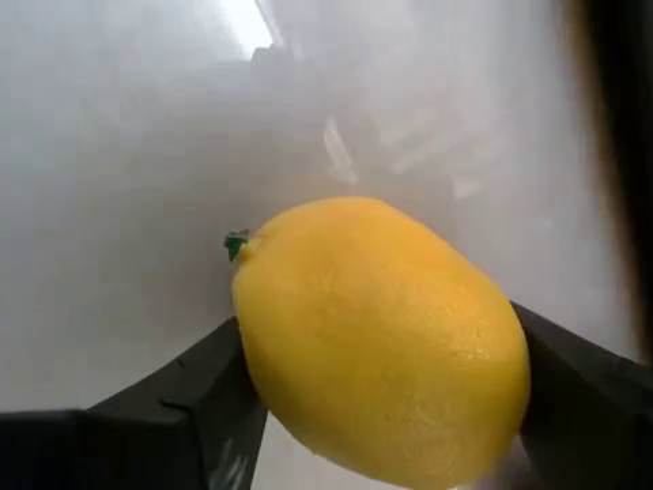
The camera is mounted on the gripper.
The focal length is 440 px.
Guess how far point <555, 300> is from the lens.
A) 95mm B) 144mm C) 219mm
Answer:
B
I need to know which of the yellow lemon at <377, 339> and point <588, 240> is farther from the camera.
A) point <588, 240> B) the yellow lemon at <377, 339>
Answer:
A
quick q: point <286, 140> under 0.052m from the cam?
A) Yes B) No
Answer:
B
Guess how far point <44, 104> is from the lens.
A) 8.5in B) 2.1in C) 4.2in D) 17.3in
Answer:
C
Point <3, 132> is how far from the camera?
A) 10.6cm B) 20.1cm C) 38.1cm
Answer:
A
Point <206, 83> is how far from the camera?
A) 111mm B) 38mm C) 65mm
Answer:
A
